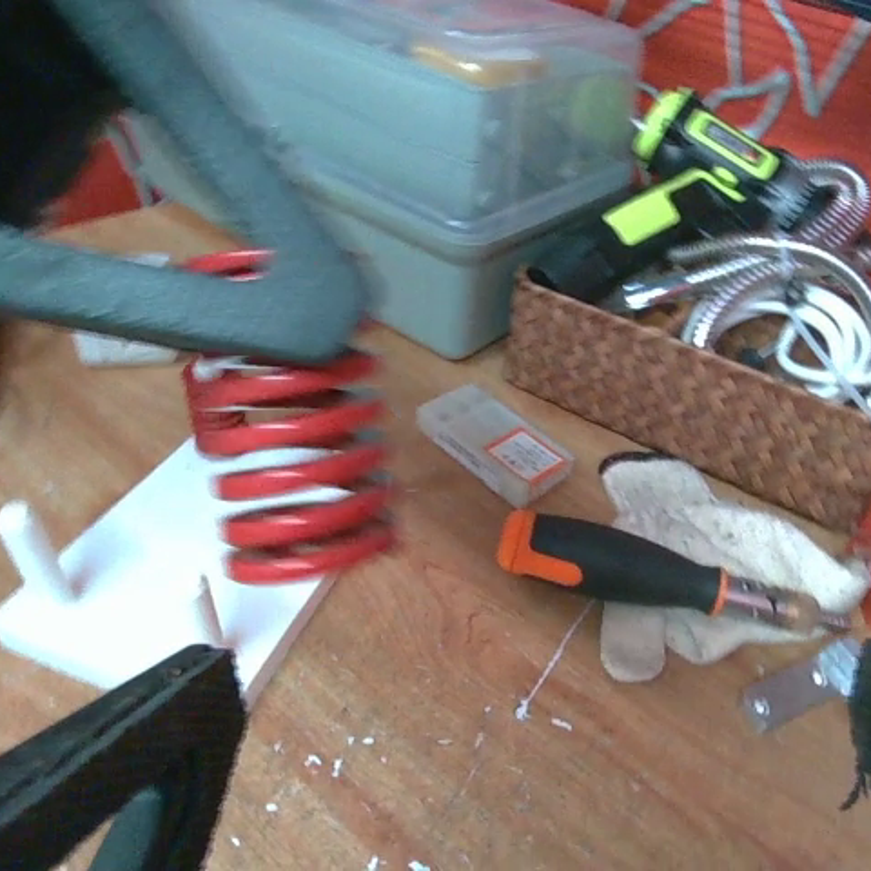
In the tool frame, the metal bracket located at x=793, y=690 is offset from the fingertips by 12.1 cm right, 19.7 cm down and 18.3 cm forward.
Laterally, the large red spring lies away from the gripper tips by 3.7 cm left.
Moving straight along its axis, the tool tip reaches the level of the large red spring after 1.9 cm.
